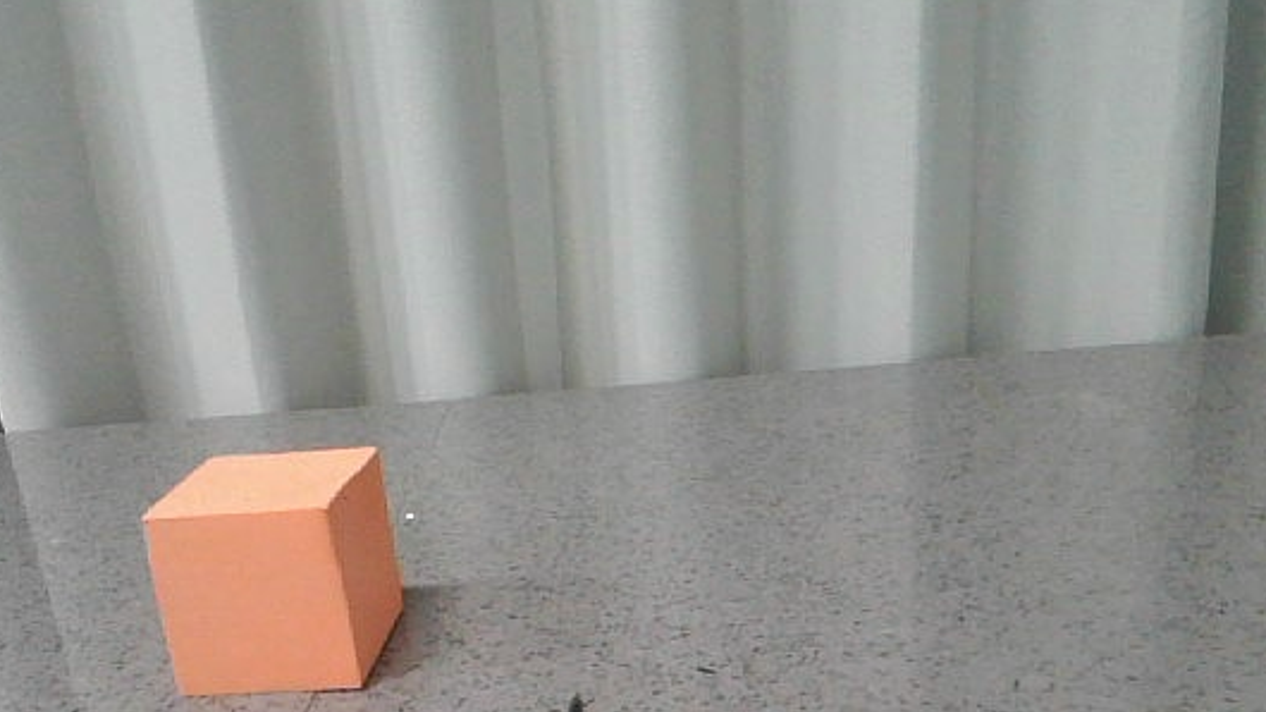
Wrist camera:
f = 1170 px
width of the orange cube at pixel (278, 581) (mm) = 81
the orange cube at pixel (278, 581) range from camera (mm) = 363
